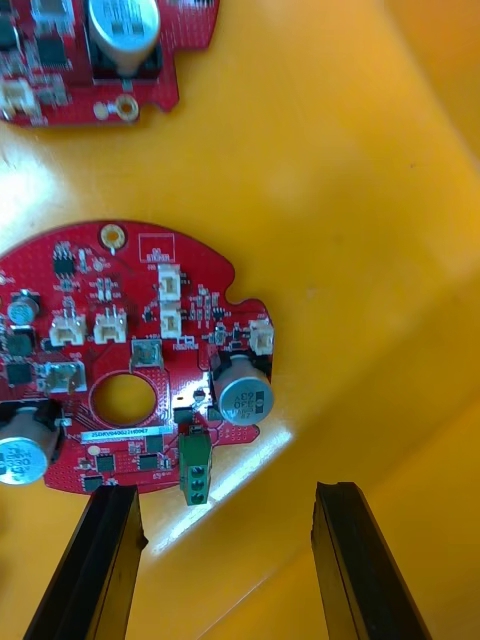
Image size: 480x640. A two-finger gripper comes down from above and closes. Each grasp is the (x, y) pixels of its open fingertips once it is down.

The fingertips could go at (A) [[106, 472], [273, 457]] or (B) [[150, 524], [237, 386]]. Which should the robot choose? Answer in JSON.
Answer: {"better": "A", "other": "blocked"}

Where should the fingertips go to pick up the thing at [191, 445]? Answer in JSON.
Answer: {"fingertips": [[143, 461], [239, 458]]}

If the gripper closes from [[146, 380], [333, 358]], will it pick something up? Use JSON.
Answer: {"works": true}

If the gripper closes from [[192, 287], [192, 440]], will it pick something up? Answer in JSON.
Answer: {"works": false, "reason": "slips"}

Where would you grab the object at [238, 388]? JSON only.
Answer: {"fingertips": [[174, 370], [308, 358]]}

